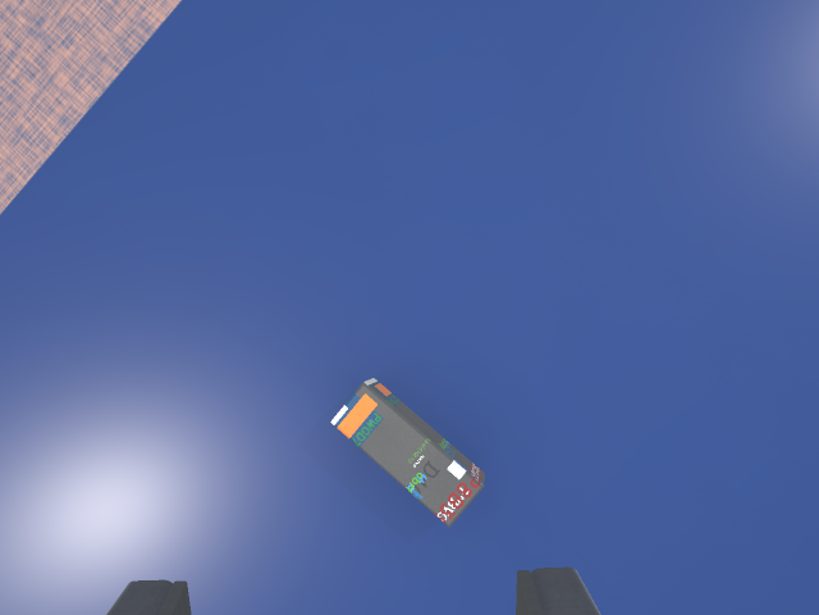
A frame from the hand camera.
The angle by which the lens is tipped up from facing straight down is 8°.
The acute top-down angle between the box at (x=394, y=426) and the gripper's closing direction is 41°.
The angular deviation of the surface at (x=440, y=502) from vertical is 90°.
